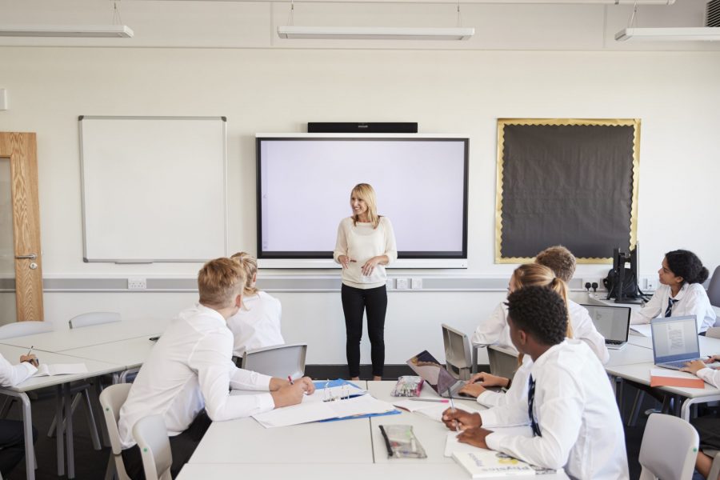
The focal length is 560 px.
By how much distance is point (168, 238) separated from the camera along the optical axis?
505cm

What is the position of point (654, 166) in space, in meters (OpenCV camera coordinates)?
(2.72, -0.68, 5.16)

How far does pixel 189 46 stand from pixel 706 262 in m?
5.12

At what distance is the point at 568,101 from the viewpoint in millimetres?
5082

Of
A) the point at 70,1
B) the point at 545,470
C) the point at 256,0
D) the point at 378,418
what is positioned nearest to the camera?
the point at 545,470

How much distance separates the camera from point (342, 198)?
5055 millimetres

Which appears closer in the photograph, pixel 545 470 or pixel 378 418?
pixel 545 470

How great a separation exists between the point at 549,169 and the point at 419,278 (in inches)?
60.9

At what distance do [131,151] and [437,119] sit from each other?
9.04 ft

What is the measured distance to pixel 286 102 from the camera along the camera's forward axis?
5008mm

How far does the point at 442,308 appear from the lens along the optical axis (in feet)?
16.8

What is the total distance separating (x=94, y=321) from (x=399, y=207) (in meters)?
2.66

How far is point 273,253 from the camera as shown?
505 centimetres

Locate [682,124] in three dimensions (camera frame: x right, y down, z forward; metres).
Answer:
(2.96, -1.06, 5.14)

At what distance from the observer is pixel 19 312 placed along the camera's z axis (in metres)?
4.87

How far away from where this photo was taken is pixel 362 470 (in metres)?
1.70

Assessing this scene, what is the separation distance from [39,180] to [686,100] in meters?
5.92

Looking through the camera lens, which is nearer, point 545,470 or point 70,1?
point 545,470

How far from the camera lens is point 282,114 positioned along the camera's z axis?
16.5ft

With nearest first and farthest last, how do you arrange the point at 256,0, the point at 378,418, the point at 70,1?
the point at 378,418 < the point at 256,0 < the point at 70,1

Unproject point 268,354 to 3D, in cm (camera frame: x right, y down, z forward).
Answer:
(-43, 53, 261)

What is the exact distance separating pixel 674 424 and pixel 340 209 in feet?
11.6

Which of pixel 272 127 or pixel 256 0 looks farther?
pixel 272 127
